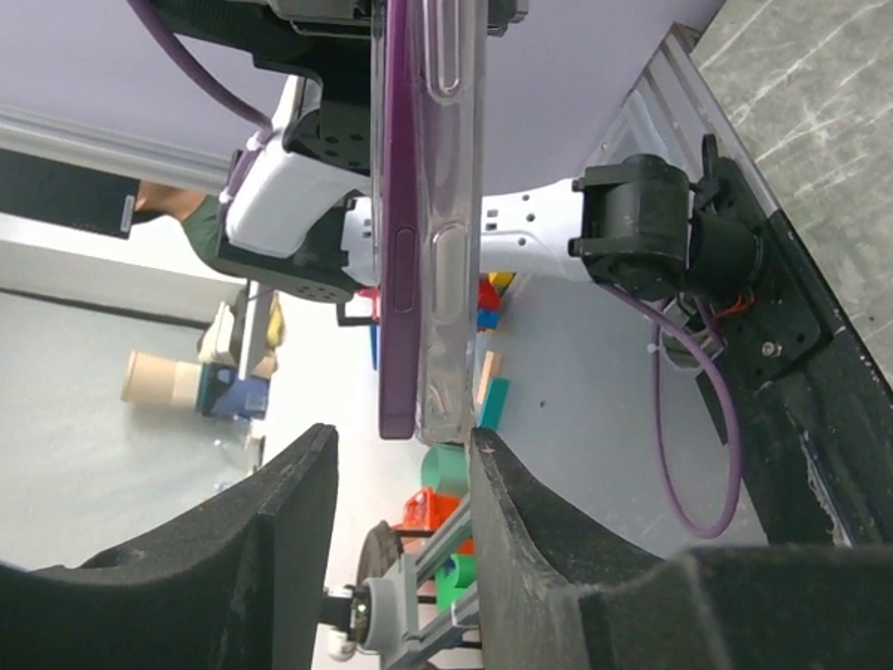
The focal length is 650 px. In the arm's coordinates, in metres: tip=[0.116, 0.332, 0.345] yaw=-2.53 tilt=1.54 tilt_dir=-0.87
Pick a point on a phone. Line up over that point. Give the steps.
Phone: at (399, 343)
Where the gripper would land: right of the image
Gap right in the image ≈ 0.032 m, after correcting for the viewing angle (in raw pixels, the point is left of the landing spot)
Gap up in the image ≈ 0.002 m
Image right, in the arm's axes = (cos(yaw), sin(yaw)) = (cos(-2.53), sin(-2.53)) = (-0.819, -0.574)
Image up, in the arm's axes = (-sin(yaw), cos(yaw)) = (0.574, -0.819)
Move = gap right × image right + gap up × image up = 0.032 × (-0.819, -0.574) + 0.002 × (0.574, -0.819) = (-0.025, -0.020) m
New position = tip + move = (0.116, 0.332) + (-0.025, -0.020) = (0.091, 0.312) m
Length of the move = √((-0.025)² + (-0.020)²) = 0.032 m
Already lined up (within 0.02 m)? 0.032 ≥ 0.02, so no
